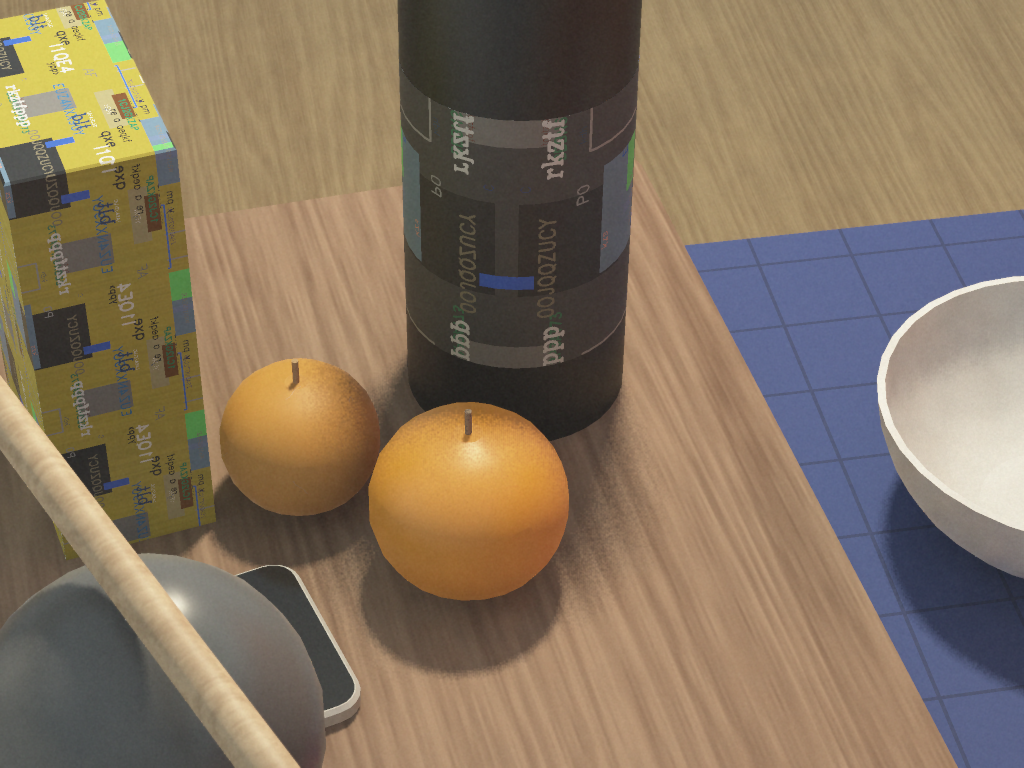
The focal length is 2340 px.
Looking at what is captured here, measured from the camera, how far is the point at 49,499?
1.463ft

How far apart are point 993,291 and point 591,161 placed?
7.08 inches

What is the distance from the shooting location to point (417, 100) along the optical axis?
84.0cm

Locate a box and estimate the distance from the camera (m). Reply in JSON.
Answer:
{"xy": [99, 272], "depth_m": 0.796}

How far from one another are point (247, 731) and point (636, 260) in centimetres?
63.1

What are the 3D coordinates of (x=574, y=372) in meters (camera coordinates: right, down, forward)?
(0.024, -0.004, 0.908)

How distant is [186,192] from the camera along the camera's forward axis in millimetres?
2145

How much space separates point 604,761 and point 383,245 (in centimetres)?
30.1

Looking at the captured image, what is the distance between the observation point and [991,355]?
3.036ft

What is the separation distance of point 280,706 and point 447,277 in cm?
44.9

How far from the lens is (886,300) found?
997mm

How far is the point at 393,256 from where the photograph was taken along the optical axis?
1.015 meters

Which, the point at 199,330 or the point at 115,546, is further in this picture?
the point at 199,330

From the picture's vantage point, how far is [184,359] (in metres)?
0.834

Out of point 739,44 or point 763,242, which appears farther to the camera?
point 739,44

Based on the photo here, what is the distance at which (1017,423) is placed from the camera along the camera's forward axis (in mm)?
927

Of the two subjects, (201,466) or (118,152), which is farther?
(201,466)

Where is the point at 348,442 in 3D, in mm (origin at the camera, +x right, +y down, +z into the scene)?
(-60, 22, 864)
